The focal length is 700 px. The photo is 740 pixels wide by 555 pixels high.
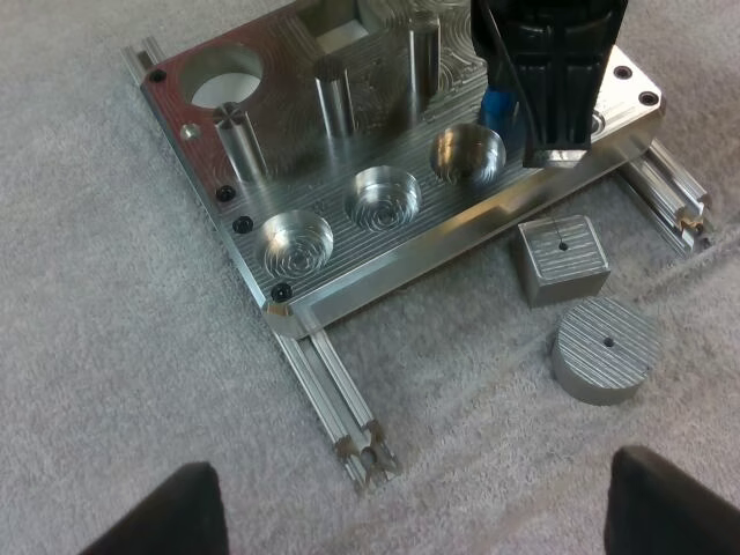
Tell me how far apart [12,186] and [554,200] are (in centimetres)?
32.3

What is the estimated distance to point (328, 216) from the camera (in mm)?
346

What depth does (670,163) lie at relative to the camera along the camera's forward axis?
1.272ft

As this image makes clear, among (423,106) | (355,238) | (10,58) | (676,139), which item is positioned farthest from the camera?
(10,58)

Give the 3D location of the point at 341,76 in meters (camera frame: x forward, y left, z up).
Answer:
(0.334, 0.020, 0.101)

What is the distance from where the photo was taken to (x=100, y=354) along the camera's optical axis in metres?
0.38

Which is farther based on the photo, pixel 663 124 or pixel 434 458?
pixel 663 124

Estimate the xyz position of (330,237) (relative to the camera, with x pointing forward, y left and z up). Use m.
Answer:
(0.342, 0.026, 0.026)

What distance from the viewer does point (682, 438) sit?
1.134ft

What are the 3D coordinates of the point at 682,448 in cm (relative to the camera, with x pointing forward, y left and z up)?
(34.4, -14.4, -7.6)

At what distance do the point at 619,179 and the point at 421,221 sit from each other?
0.14 meters

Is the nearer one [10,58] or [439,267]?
[439,267]

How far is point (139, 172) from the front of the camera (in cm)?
43.2

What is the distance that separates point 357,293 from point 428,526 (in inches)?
4.57

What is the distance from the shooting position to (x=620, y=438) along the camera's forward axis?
34.6 cm

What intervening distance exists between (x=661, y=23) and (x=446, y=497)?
1.100 ft

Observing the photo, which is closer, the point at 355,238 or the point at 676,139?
the point at 355,238

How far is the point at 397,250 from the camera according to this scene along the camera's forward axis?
33.8 cm

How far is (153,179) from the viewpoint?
42.9 centimetres

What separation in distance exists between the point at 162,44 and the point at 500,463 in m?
0.35

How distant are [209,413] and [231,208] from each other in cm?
10.6

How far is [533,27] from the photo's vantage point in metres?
0.25

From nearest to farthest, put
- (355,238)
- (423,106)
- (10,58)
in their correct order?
(355,238)
(423,106)
(10,58)
